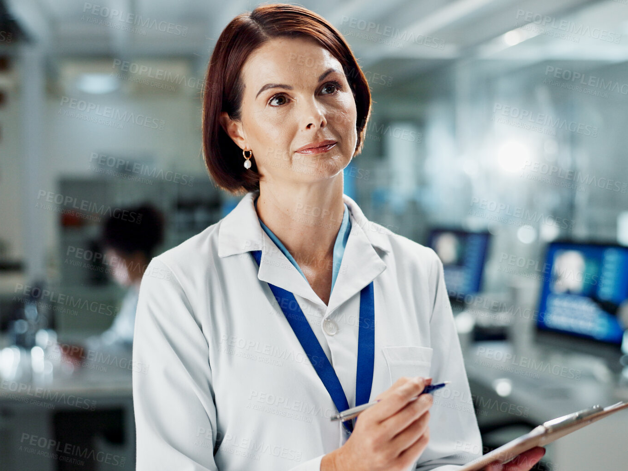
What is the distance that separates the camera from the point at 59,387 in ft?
10.8

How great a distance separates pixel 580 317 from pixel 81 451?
9.33ft

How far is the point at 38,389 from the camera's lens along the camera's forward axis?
128 inches

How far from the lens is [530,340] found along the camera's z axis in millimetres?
3487

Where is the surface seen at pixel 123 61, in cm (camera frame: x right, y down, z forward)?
(-208, -190, 717)

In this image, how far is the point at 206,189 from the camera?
21.7ft

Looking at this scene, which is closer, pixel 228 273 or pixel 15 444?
pixel 228 273

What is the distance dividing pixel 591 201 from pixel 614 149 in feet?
1.34

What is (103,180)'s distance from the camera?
6639 millimetres

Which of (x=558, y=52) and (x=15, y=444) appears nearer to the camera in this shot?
(x=15, y=444)

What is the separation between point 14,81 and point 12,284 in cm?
207

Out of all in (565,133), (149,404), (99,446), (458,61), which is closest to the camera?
(149,404)

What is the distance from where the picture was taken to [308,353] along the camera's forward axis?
1.16 m

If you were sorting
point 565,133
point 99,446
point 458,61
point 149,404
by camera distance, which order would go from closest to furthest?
point 149,404 < point 99,446 < point 565,133 < point 458,61

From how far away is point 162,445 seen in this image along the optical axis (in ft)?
3.58

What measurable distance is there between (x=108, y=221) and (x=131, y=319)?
23.5 inches

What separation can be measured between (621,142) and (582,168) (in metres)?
0.49

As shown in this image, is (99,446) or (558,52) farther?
(558,52)

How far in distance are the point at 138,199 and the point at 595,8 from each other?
15.0 ft

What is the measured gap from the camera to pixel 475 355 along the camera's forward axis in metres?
3.59

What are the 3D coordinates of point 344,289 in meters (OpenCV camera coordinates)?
(0.06, 0.10, 1.21)

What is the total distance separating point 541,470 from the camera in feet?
9.79

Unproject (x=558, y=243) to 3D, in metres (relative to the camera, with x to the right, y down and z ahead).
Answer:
(1.23, 0.04, 3.20)
